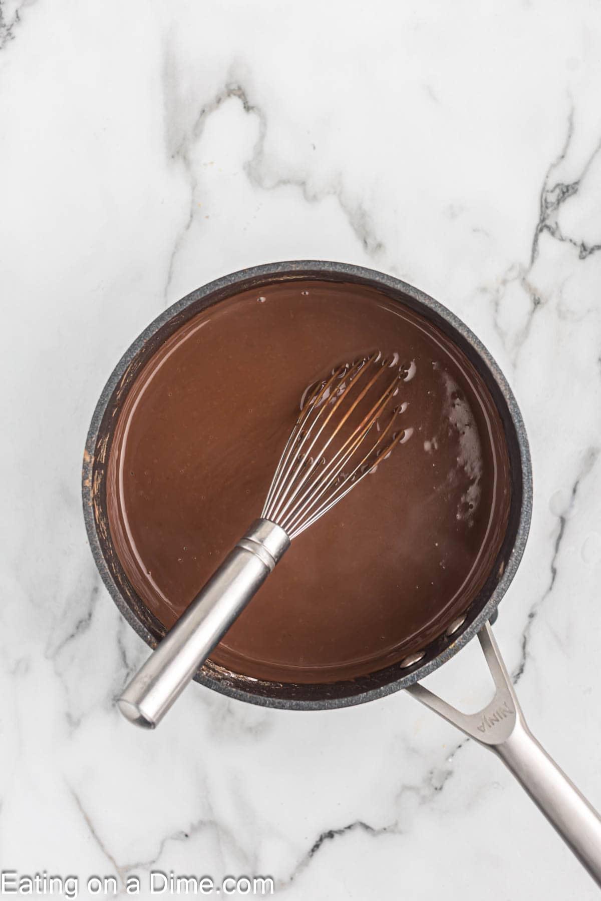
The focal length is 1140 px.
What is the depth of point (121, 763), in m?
0.577
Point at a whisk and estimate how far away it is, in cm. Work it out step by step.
Location: (288, 508)
Edge pixels: (134, 722), (396, 357)
Size in the image = sqrt((396 - 134)^2 + (722 - 357)^2) = 449 px
Actual size ≈ 21.2 cm
Depth = focal length * actual size / size in the image = 1140 * 21.2 / 449 = 53.8 cm
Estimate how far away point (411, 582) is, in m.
0.545
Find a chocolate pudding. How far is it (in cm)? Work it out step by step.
Location: (239, 448)
Edge pixels: (141, 372), (477, 591)
Size in the image = sqrt((477 - 141)^2 + (591 - 372)^2) = 401 px
Actual size ≈ 19.1 cm
Depth = focal length * actual size / size in the image = 1140 * 19.1 / 401 = 54.3 cm
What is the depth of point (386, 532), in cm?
53.9
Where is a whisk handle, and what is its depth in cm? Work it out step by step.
Location: (202, 625)
Edge pixels: (129, 721), (278, 526)
Size in the image = sqrt((278 - 129)^2 + (721 - 526)^2) = 245 px
Actual size ≈ 9.7 cm
Depth = focal length * actual size / size in the image = 1140 * 9.7 / 245 = 45.1 cm
